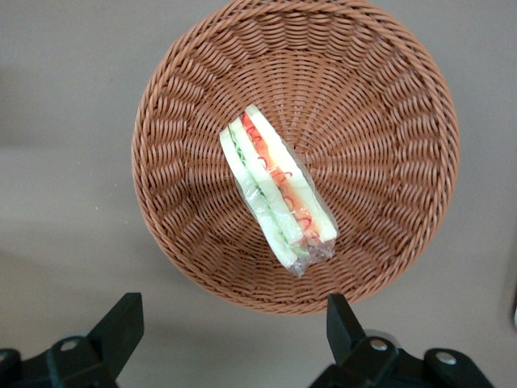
[request] With the gripper not moving, is it right or left that the sandwich must go in the image to align with it?
1) left
2) right
[reply] 1) left
[request] Which side of the sandwich is the round reddish-brown basket located at [380, 122] on in the image, left or right?
1) left
2) right
[reply] 2) right
[request] Would the gripper fingertips overshoot the round reddish-brown basket located at [380, 122] given a forward move of 40 centimetres?
1) Yes
2) No
[reply] 1) Yes
[request] Can you tell me whether the gripper should move up or down in the image to get away from the round reddish-brown basket located at [380, 122]?
1) down
2) up
[reply] 1) down
[request] Would a 10 centimetres advance of the gripper push its fingertips past the spot where they're even with the sandwich?
1) No
2) Yes
[reply] 2) Yes
[request] Down or up in the picture: which way must the round reddish-brown basket located at [380, 122] go to end up at the sandwich?
1) up
2) down
[reply] 2) down
